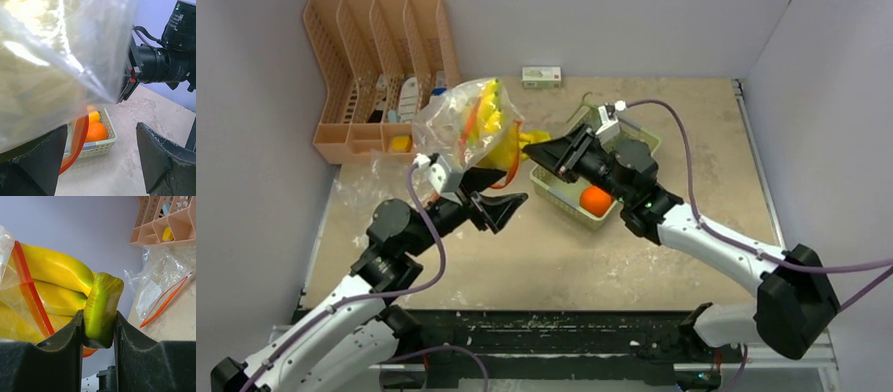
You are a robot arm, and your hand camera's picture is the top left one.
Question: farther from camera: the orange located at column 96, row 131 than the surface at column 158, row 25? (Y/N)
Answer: N

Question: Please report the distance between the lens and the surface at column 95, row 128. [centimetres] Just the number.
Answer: 45.0

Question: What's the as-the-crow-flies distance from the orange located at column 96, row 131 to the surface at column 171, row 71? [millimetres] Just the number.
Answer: 273

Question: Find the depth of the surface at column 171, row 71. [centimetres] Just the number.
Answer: 23.4

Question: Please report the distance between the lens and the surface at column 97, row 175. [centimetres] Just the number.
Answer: 41.8

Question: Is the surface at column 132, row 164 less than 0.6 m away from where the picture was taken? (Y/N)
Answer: Y

